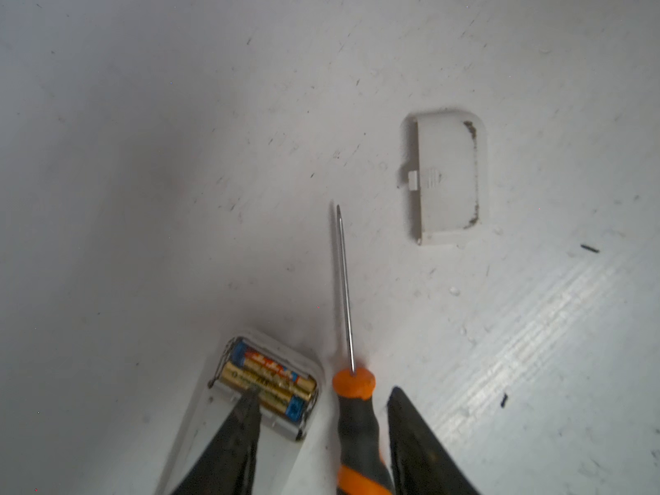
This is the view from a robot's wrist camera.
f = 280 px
The orange-and-black screwdriver at (359, 428) to the detached cover at (447, 175), how far?
Around 10.9 centimetres

Guess how far the white remote control at (280, 454) is from the lens.
Around 13.2 centimetres

What's the z-distance of the orange-and-black screwdriver at (359, 428) from the camera?
Around 12.4 centimetres

Give me the range from the camera to the detached cover at (447, 175).
Around 12.0 centimetres

What's the depth of the point at (372, 229) in this frame?
Around 13.4 centimetres

How far does the point at (405, 143) sit from the white remote control at (280, 454)?
Around 14.8 centimetres

Looking at this photo, what's the depth of the point at (382, 97)?
Around 13.0 centimetres

